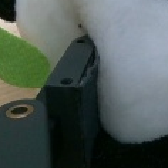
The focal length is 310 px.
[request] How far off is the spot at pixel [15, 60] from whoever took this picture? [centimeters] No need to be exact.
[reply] Depth: 13 cm.
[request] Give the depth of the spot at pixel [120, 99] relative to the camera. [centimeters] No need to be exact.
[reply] 9 cm, roughly.
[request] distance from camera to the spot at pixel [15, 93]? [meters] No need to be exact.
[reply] It's about 0.17 m away.
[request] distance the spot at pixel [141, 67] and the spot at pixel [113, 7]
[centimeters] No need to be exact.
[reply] That's roughly 2 cm.
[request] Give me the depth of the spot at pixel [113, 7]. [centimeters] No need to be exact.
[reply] 10 cm.
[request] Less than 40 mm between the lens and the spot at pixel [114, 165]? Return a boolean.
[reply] false
